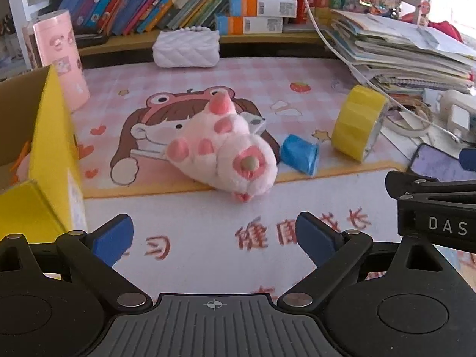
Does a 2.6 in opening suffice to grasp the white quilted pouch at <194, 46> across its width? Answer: Nope
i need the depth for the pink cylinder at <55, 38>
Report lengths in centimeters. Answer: Looks like 34.2 cm.
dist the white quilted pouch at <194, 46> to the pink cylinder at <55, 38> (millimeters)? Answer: I'd say 242 mm.
